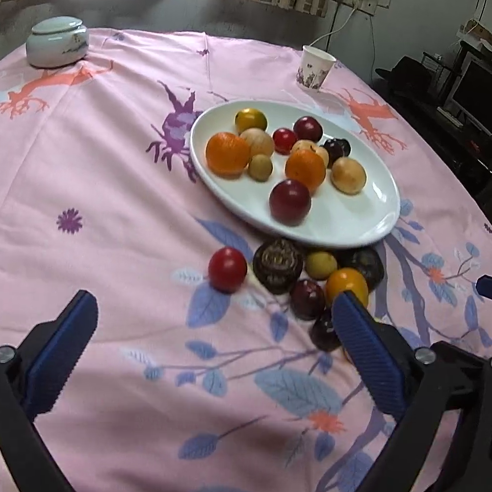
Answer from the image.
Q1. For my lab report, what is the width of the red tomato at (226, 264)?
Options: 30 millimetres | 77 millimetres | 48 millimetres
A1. 30 millimetres

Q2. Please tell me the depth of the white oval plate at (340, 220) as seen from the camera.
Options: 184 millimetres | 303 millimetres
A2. 303 millimetres

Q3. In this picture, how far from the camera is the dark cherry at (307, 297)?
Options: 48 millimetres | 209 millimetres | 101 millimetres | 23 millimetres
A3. 209 millimetres

